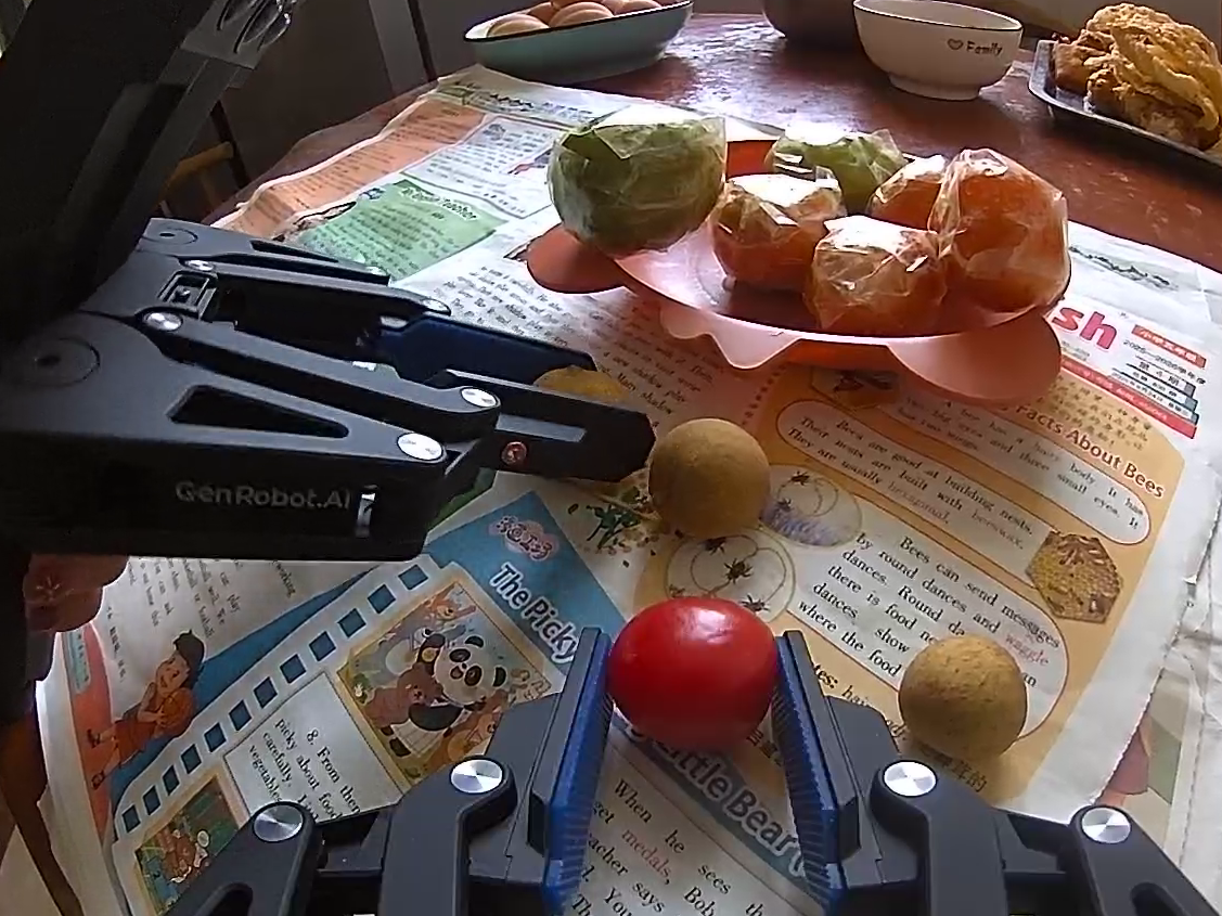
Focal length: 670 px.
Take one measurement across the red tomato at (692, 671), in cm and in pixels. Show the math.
True span: about 2.7 cm
Edges: (682, 748), (702, 596)
Span in pixels = sqrt((702 - 682)^2 + (748 - 596)^2) = 153 px
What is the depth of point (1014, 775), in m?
0.110
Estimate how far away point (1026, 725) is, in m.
0.116
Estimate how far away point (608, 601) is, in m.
0.145
